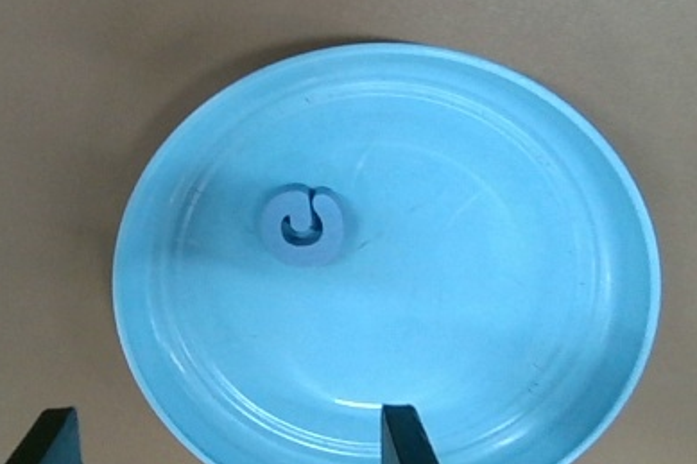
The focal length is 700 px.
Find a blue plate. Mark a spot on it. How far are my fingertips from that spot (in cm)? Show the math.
Where the fingertips would meet: at (228, 434), depth ≈ 16.4 cm
Blue plate: at (375, 224), depth ≈ 26.2 cm
Forward = object depth − fingertip depth = 26.2 − 16.4 = 9.8 cm
Right of the fingertips ≈ 4.9 cm
Down from the fingertips ≈ -4.4 cm
Distance = √(forward² + right² + down²) = √(9.8² + 4.9² + (-4.4)²) = 11.8 cm
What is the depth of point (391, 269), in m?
0.27
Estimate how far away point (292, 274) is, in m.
0.27
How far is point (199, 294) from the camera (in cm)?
27.6
